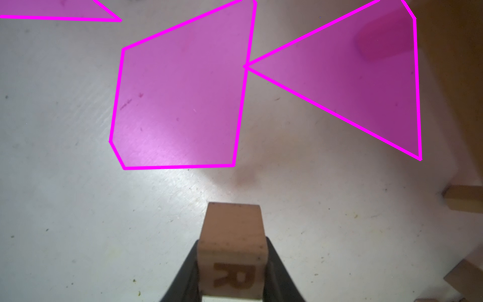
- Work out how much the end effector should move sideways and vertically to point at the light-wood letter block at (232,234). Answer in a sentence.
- Relative to where the gripper currently aims, the light-wood letter block at (232,234) lies 0.2 cm to the left and 2.2 cm up.
